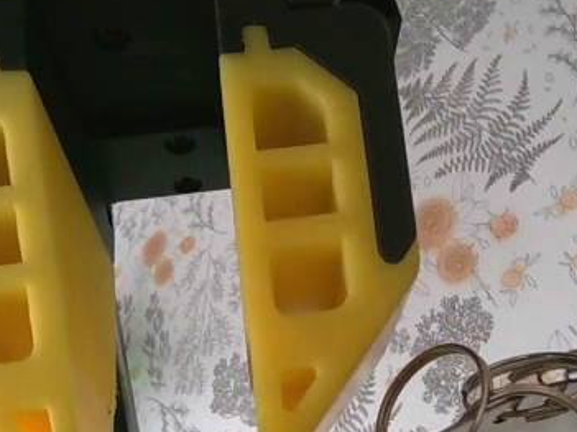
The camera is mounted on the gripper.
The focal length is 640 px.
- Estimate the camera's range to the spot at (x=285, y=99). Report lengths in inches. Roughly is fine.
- 4 inches
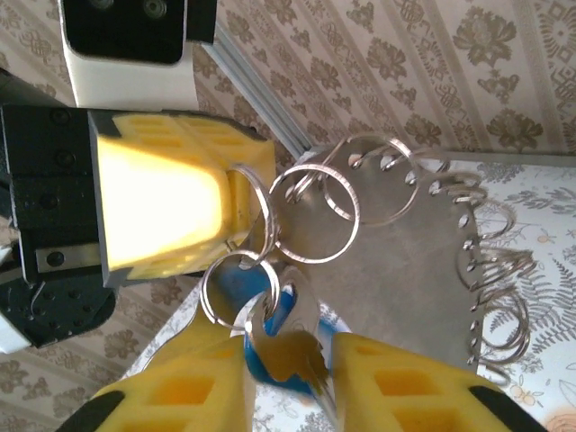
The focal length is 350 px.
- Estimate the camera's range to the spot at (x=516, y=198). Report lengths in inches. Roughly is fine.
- 16 inches
